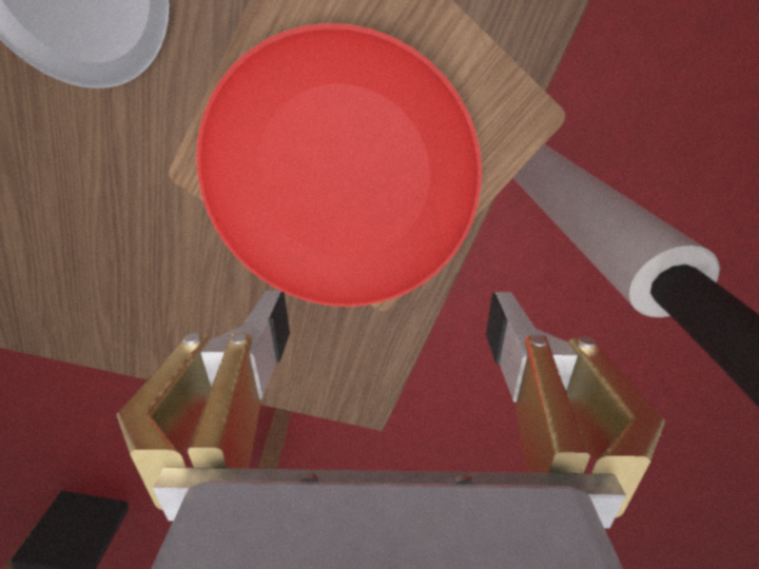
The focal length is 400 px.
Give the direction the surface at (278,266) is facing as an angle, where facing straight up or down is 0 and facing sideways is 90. 40 degrees
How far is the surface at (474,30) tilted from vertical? 89 degrees
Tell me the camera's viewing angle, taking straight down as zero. 31 degrees
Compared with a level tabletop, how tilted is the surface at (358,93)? 0 degrees
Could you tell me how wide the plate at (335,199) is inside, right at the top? 24.9 centimeters
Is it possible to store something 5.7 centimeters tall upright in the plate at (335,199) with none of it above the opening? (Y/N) N
